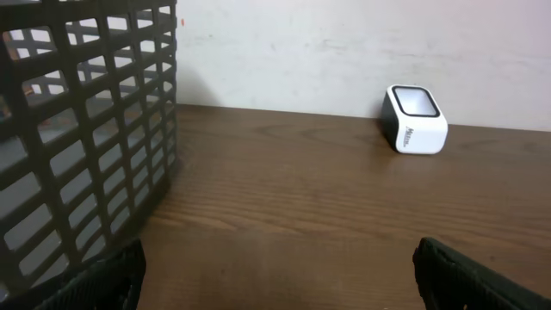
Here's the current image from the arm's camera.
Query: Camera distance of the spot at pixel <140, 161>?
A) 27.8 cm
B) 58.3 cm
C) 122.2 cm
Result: A) 27.8 cm
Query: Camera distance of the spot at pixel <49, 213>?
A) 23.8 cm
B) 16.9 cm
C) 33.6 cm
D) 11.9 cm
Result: B) 16.9 cm
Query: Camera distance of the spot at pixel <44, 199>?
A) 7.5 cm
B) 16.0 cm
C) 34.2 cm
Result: B) 16.0 cm
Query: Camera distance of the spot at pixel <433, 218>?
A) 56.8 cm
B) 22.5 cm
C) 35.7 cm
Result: C) 35.7 cm
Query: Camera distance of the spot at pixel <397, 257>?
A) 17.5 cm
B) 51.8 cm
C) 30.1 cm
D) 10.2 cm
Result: C) 30.1 cm
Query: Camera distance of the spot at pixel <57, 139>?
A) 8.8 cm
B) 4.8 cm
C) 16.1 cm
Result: C) 16.1 cm
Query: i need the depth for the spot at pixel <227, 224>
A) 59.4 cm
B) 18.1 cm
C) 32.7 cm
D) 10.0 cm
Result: C) 32.7 cm
